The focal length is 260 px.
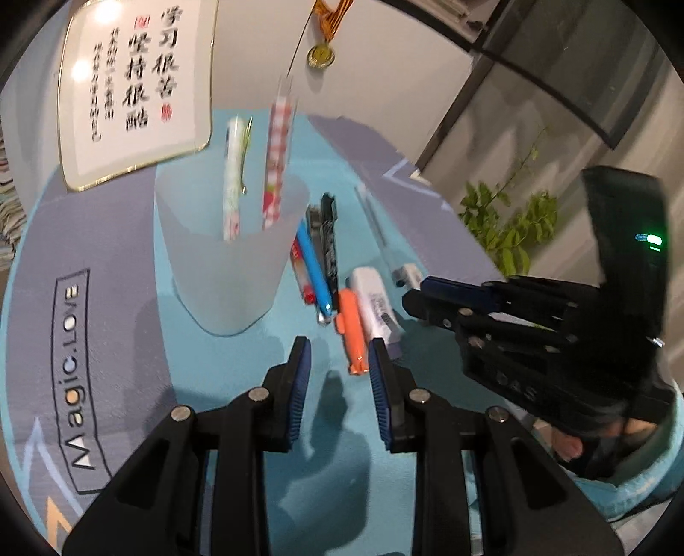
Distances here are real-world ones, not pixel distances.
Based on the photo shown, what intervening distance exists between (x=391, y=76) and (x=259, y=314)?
2.347ft

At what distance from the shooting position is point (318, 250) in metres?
0.226

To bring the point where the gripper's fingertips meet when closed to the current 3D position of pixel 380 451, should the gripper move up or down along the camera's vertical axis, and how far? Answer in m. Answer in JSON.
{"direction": "down", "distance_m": 0.080}

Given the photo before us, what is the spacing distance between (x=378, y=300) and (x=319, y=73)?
59.8cm

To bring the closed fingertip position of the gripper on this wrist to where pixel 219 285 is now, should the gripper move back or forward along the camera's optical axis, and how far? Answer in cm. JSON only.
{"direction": "back", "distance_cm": 1.9}

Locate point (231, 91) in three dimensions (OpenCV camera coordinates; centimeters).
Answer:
(-25.8, -42.9, 44.6)

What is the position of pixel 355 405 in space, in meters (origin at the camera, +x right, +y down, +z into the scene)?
(0.008, 0.085, 0.162)

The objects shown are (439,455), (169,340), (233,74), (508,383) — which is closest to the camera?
(439,455)

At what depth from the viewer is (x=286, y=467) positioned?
0.122 metres

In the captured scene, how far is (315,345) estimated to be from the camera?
0.588 feet

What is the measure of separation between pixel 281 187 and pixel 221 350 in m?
0.107

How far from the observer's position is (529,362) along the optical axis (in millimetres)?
87

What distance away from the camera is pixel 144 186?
19.9 cm

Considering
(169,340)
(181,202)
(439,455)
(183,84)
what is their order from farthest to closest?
(183,84), (169,340), (181,202), (439,455)

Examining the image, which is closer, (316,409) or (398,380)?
(398,380)

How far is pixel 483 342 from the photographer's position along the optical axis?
0.105 m

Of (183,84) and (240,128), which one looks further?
(183,84)

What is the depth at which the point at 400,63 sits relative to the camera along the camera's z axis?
514 mm

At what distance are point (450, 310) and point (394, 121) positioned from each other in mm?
752

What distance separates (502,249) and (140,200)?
29.45 inches

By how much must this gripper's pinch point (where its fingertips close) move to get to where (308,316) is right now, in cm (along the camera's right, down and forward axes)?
(-2.6, -0.7, 6.1)

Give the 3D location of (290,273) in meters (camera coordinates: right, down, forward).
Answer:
(-0.042, -0.005, 0.209)

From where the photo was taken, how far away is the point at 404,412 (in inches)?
2.82

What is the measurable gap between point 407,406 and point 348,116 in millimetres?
741

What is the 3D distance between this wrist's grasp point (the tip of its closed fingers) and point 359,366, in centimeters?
5.0

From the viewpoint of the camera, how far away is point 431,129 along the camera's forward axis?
0.760m

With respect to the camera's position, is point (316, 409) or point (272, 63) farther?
point (272, 63)
